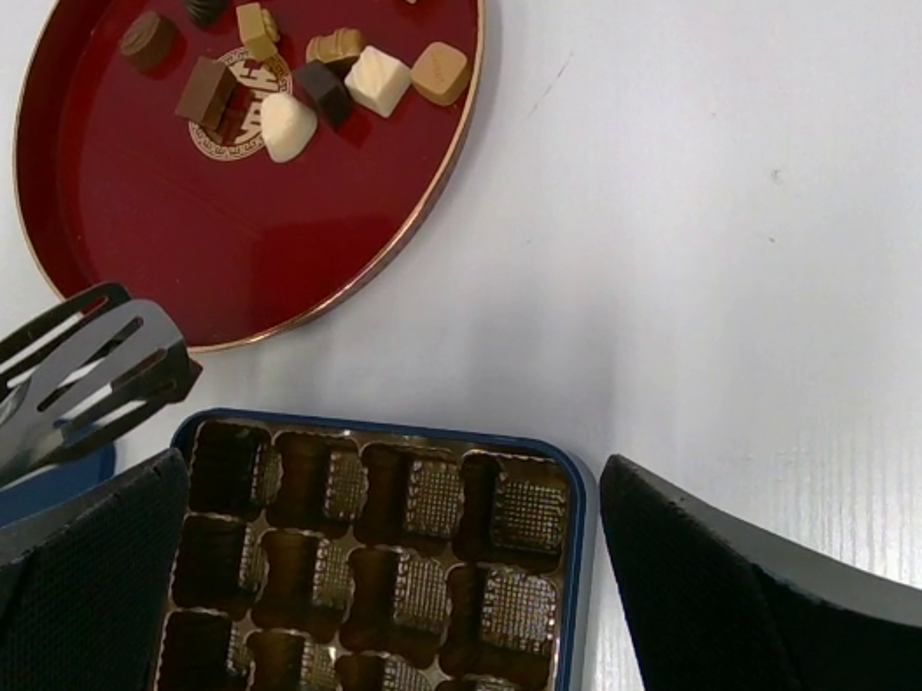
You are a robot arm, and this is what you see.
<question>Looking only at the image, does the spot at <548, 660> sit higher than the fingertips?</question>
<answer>No</answer>
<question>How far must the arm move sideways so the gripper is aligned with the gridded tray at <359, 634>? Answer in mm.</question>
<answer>Left 16 mm</answer>
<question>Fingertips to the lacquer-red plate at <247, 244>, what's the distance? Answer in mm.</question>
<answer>Roughly 261 mm</answer>
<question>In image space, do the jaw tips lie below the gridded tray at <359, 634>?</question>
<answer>No</answer>
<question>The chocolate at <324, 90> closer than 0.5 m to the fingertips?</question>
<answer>Yes</answer>
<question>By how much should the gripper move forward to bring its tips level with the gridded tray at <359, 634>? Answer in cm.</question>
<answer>Roughly 2.2 cm</answer>
